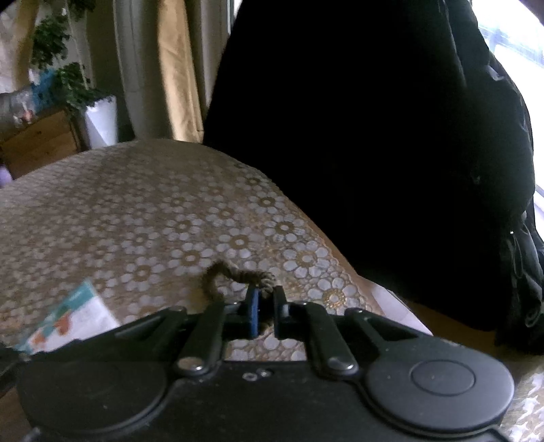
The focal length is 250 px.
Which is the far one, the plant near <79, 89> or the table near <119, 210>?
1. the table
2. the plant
2

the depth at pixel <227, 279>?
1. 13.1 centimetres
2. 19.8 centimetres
2

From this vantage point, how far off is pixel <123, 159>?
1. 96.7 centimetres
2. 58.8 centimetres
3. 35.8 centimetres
3

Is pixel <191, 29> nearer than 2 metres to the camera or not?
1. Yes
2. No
1

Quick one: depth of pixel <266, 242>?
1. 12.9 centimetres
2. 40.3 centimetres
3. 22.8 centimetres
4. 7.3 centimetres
3

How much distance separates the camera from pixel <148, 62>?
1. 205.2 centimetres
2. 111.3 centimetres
2

